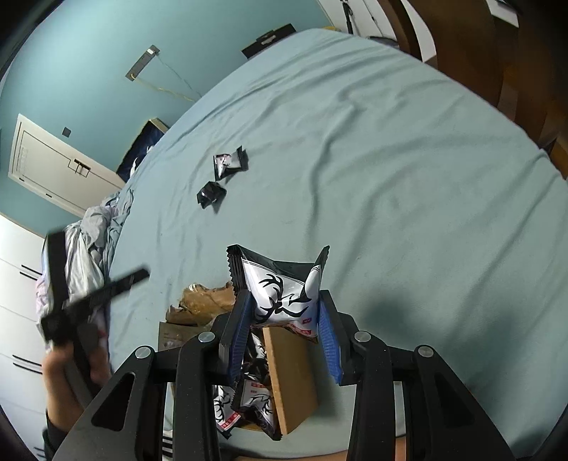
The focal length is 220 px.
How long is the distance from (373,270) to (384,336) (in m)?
0.068

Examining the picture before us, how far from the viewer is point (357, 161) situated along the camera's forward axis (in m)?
0.256

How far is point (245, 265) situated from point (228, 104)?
1.992 ft

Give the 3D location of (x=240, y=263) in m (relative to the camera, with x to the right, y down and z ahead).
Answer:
(-0.023, 0.013, 0.115)

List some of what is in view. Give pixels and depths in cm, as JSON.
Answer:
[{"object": "bed", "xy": [390, 177], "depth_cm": 22.5}, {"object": "open cardboard box", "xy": [291, 376], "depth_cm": 15.6}]

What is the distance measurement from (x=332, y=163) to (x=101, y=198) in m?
2.677

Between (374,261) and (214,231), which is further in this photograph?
(214,231)

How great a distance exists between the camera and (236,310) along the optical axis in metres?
0.095

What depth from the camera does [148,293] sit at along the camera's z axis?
0.419 m

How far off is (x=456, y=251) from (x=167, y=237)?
1.690ft

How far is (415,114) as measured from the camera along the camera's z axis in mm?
228

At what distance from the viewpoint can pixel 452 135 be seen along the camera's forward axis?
19.2 centimetres

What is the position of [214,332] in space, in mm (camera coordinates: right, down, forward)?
(-29, 38, 81)

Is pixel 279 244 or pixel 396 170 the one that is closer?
pixel 396 170

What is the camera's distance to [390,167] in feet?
0.752

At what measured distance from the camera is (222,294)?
0.202 meters

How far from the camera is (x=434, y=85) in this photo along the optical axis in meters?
0.221

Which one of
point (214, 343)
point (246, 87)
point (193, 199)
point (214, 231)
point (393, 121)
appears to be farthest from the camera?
point (246, 87)
